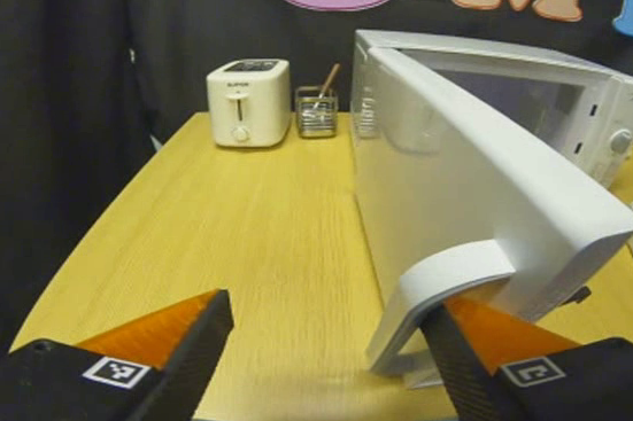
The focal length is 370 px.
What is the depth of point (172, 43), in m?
0.718
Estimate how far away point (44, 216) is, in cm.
52.7
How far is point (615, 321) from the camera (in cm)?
26.5
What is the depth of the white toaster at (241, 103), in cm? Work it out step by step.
True span ≈ 13.4 cm
Edges: (208, 105), (289, 102)
Span in pixels = √((289 − 208)² + (105 − 102)²) = 81 px
Distance = focal length × true span ÷ span in pixels = 370 × 13.4 ÷ 81 = 61.2 cm
